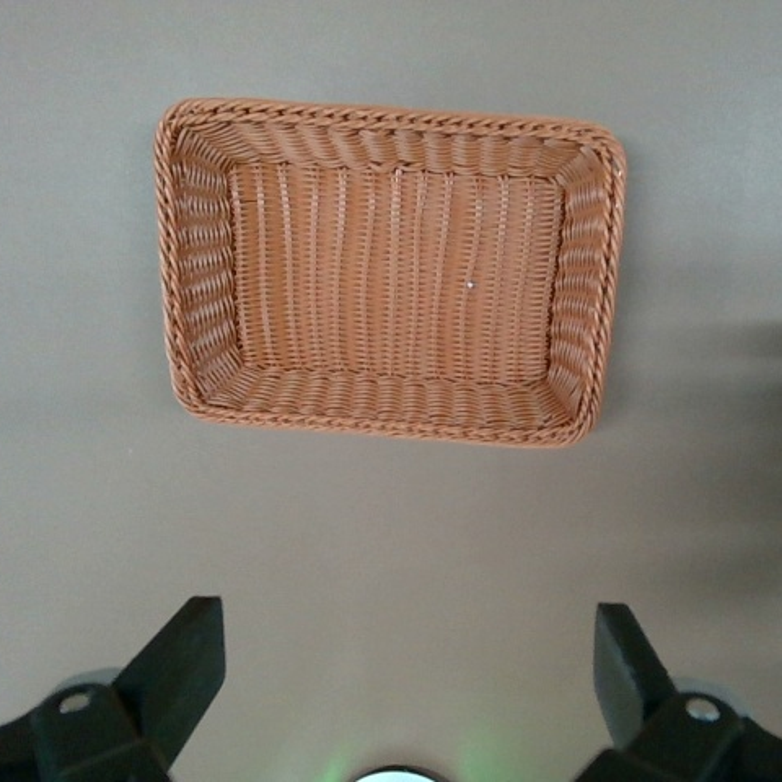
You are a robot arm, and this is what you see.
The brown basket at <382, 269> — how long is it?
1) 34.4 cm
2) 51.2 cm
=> 1
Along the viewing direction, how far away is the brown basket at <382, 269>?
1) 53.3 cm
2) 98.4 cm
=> 1
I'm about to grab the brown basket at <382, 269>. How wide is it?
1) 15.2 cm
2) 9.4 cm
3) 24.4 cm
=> 3
